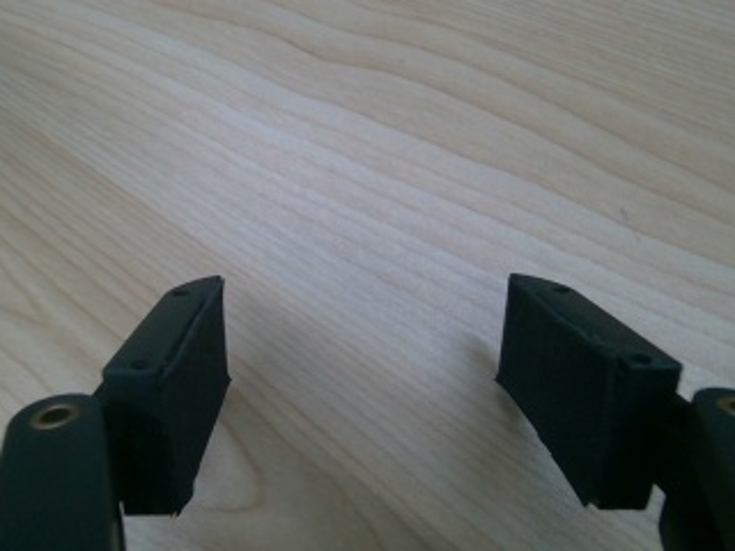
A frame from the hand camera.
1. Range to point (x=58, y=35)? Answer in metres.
0.161 metres
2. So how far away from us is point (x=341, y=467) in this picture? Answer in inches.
4.2 inches
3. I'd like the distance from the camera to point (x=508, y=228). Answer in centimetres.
13.5 centimetres
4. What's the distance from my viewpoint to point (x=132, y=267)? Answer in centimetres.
12.5 centimetres
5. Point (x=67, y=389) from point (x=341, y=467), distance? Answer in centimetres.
6.6 centimetres
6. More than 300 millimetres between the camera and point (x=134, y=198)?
no
